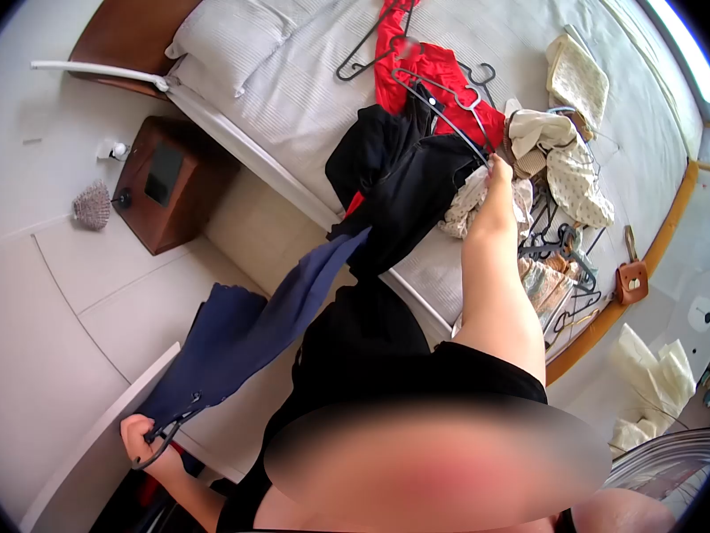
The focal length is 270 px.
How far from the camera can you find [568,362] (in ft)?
2.986

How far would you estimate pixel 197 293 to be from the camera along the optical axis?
34.32 inches

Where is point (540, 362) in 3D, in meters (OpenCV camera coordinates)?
(0.180, 0.090, 0.203)

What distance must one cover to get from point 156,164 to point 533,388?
1352 millimetres

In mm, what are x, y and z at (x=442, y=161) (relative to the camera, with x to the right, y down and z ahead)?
(236, -279, 662)

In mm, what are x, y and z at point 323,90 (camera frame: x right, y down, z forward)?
(-87, -519, 675)

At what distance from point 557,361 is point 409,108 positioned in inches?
46.73

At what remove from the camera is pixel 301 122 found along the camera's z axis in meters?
0.705

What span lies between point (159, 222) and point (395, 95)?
1.052 meters

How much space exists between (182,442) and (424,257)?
3.250ft

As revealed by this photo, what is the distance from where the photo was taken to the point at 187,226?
1.167 metres

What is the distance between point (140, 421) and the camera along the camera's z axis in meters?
0.223

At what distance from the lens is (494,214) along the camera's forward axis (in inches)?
16.56

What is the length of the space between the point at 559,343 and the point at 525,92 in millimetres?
950

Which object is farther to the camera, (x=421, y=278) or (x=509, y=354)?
(x=421, y=278)

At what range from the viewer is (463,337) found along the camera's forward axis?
24.3 cm

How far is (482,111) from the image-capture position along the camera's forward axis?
2.085ft

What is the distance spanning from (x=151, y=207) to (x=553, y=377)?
2024 mm

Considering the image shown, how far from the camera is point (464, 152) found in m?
0.647
